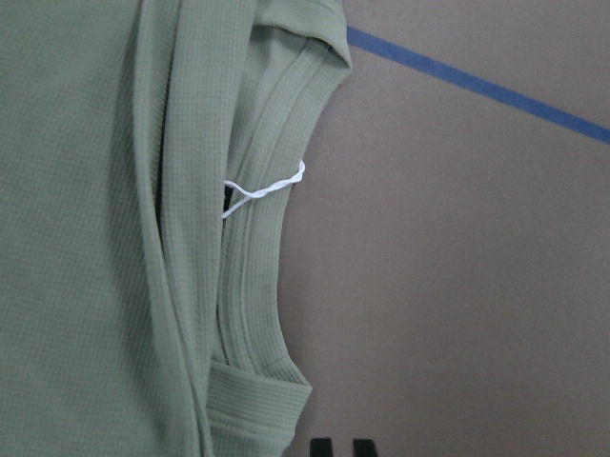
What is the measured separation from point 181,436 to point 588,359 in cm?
22.2

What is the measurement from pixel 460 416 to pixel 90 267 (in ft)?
0.611

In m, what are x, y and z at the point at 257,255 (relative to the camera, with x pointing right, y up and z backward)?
(-0.022, -0.013, -0.197)

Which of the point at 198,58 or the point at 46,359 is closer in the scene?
the point at 46,359

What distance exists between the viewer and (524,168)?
0.840ft

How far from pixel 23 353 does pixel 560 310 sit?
264 millimetres

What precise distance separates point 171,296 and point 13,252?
62mm

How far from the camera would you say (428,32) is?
0.807 feet

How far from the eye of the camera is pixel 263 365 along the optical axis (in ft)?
0.628

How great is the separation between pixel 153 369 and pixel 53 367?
0.037 m

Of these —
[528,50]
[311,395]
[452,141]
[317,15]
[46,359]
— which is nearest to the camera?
[46,359]

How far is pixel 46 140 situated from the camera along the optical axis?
179mm

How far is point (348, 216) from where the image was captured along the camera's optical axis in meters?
0.213

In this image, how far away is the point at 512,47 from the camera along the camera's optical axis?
26.7 cm

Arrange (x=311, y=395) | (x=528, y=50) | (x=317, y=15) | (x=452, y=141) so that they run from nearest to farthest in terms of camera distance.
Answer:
(x=311, y=395)
(x=317, y=15)
(x=452, y=141)
(x=528, y=50)

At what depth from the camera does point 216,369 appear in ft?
0.610

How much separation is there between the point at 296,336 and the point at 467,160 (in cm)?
13.5

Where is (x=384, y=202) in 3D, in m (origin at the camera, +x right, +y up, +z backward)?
(0.039, 0.012, -0.221)

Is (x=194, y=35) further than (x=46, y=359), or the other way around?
(x=194, y=35)

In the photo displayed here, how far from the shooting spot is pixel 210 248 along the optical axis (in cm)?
19.1

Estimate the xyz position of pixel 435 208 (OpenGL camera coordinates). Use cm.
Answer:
(6.8, 1.0, -23.2)

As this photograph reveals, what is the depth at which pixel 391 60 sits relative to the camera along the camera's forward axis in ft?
0.767

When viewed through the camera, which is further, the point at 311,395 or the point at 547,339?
the point at 547,339
